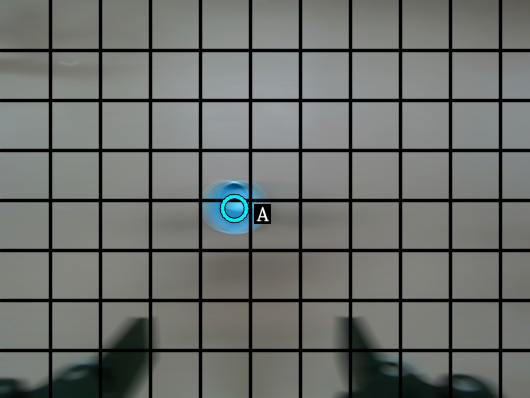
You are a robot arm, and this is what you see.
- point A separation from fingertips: 16.5 in
